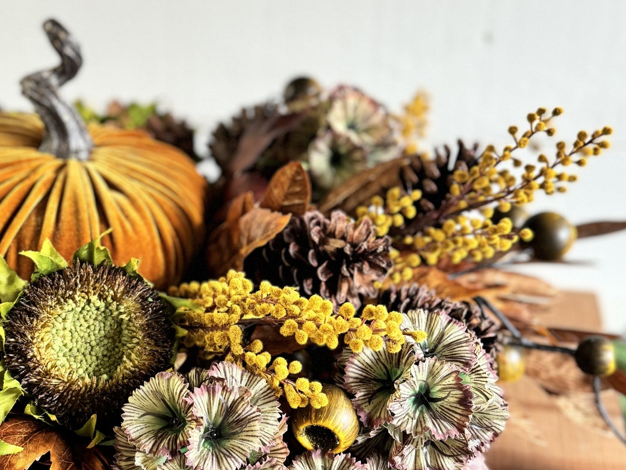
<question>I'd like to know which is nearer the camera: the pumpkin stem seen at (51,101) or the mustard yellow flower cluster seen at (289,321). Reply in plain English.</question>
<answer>When the pumpkin stem seen at (51,101) and the mustard yellow flower cluster seen at (289,321) are compared by distance to the camera, the closer is the mustard yellow flower cluster.</answer>
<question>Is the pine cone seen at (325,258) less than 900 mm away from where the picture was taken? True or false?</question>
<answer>true</answer>
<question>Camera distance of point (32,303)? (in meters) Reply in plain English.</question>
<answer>The camera is separated from point (32,303) by 0.561 m.</answer>
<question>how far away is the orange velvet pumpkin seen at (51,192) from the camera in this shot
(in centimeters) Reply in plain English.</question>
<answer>The orange velvet pumpkin seen at (51,192) lies at roughly 63.2 cm from the camera.</answer>
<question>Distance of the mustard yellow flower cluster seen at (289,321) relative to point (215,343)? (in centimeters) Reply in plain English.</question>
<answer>Point (215,343) and the mustard yellow flower cluster seen at (289,321) sit about 4.6 cm from each other.</answer>
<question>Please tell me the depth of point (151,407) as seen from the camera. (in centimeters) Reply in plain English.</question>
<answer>The camera is separated from point (151,407) by 54.6 cm.</answer>
